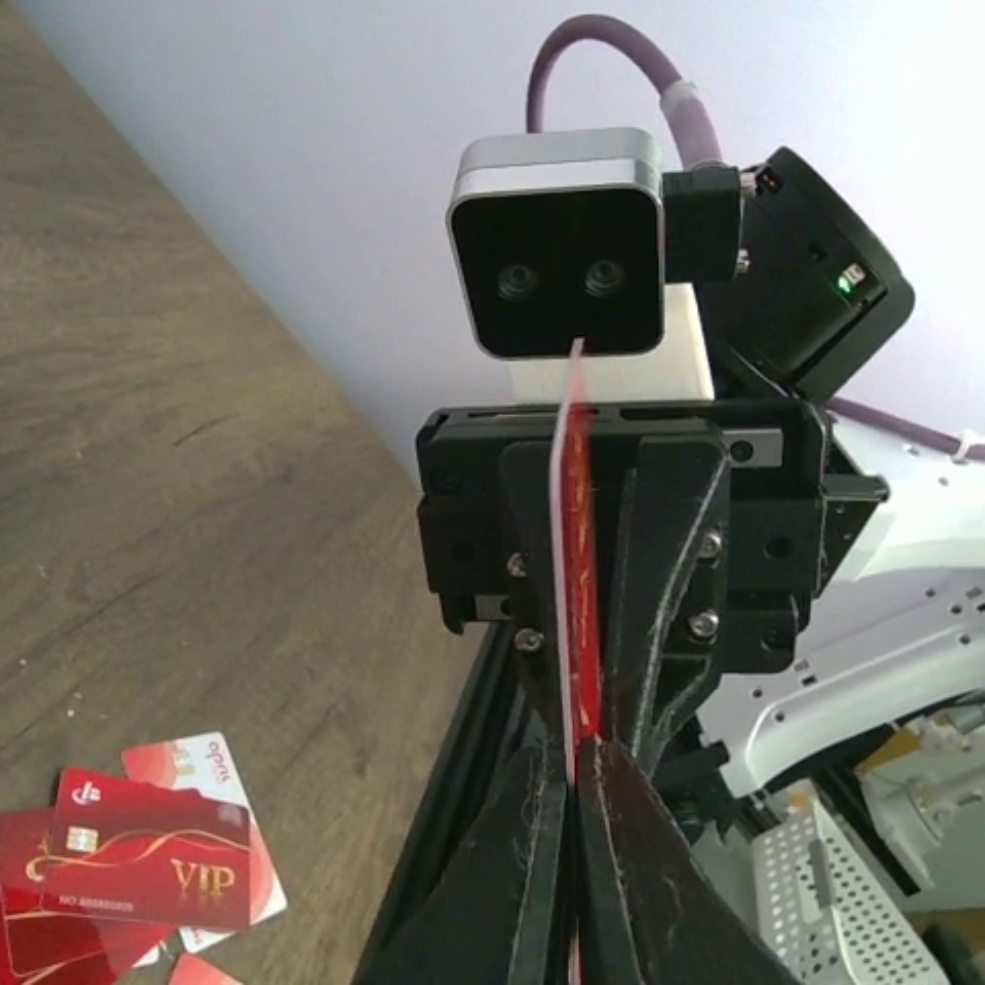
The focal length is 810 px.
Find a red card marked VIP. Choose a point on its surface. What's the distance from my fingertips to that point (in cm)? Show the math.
Where the fingertips would meet: at (571, 792), depth ≈ 9.5 cm
Red card marked VIP: at (150, 852), depth ≈ 31.3 cm
Forward = object depth - fingertip depth = 31.3 - 9.5 = 21.8 cm
Right of the fingertips ≈ -16.4 cm
Down from the fingertips ≈ 10.4 cm
Straight-line distance = √(forward² + right² + down²) = √(21.8² + (-16.4)² + 10.4²) = 29.2 cm
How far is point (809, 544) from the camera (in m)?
0.204
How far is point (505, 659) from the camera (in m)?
0.663
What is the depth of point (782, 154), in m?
0.241
